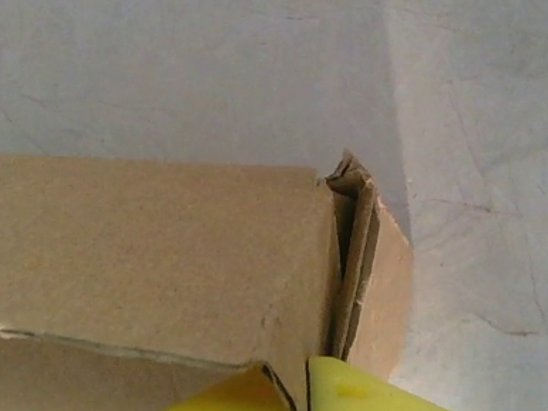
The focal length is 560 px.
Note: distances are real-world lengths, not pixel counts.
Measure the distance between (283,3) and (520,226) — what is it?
150 millimetres

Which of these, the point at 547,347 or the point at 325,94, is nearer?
the point at 547,347

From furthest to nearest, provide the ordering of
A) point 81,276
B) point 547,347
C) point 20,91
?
point 20,91, point 547,347, point 81,276

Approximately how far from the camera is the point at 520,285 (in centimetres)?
23.5

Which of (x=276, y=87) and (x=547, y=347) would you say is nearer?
(x=547, y=347)

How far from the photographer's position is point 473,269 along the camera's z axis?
0.789 ft

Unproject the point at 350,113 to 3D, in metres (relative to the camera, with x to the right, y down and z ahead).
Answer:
(0.036, -0.043, 0.257)

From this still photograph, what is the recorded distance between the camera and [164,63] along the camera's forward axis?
285 millimetres

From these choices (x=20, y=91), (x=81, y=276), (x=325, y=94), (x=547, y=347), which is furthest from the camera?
(x=20, y=91)

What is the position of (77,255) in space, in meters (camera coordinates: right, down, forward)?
(-0.038, 0.010, 0.110)

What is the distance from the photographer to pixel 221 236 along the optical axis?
111 mm

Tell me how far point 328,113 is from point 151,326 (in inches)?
7.41

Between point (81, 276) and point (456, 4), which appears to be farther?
point (456, 4)

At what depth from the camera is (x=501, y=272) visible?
0.778 ft

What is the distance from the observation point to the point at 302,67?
0.865ft

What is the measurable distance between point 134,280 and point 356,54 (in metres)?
0.19

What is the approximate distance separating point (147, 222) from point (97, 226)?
0.034 feet

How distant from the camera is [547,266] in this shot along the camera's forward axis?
232 millimetres

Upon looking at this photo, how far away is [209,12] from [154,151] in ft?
0.25

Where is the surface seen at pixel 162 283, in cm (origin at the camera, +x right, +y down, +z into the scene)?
(-1.9, 1.3, 9.8)

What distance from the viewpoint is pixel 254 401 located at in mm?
78

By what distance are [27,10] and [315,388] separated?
0.30m

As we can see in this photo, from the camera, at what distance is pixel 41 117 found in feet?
1.01
